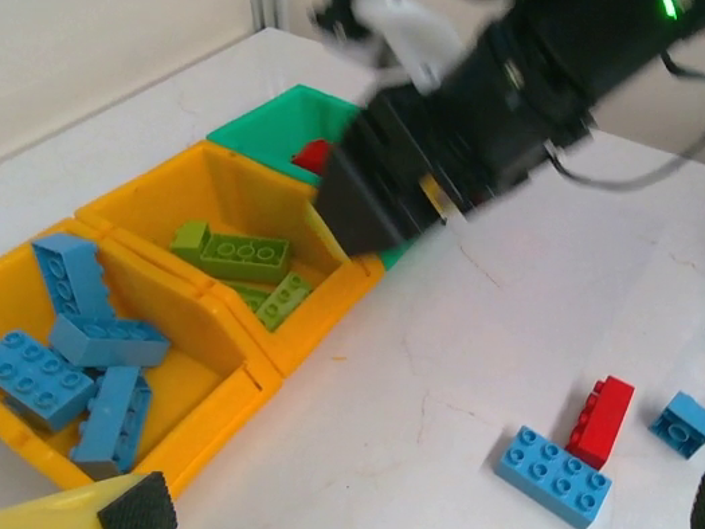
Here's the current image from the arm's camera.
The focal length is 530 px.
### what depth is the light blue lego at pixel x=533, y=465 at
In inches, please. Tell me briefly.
Roughly 12.5 inches.

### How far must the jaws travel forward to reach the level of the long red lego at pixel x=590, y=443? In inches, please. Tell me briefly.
Around 7.3 inches to go.

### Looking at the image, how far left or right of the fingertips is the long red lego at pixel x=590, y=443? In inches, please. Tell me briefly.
4.0 inches right, more or less.

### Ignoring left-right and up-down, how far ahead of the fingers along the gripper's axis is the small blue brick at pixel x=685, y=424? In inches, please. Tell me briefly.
Roughly 8.2 inches ahead of the tips.

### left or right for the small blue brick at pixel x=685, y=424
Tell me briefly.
right

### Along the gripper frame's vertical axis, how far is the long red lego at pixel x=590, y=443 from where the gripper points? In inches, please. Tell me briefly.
It's 5.7 inches down.

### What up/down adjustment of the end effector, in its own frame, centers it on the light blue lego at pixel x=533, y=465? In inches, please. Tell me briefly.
Shift 6.1 inches down.

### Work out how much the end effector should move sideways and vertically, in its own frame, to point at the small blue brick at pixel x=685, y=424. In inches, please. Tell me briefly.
Shift 6.8 inches right and 5.9 inches down.

